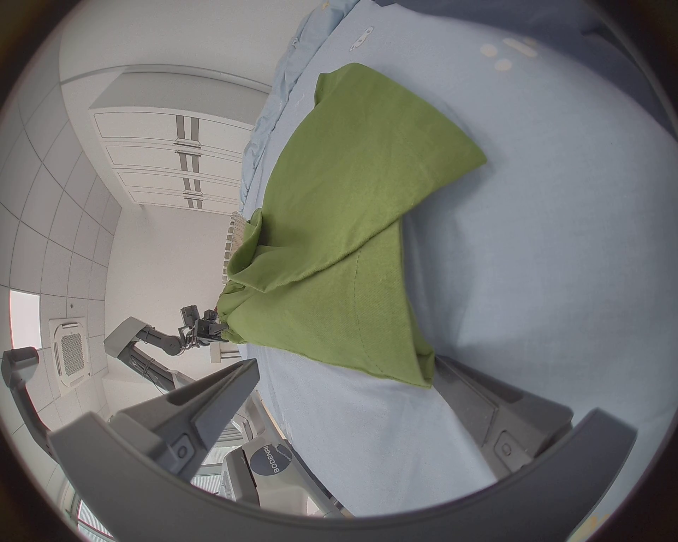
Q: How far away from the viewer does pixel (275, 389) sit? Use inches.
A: approx. 10.2 in
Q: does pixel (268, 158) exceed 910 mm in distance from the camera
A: no
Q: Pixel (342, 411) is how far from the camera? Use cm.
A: approx. 12.0 cm
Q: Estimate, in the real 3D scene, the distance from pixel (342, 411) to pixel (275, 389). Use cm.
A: approx. 19.4 cm
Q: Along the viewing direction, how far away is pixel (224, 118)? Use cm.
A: approx. 91.2 cm
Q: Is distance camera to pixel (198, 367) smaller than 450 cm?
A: yes
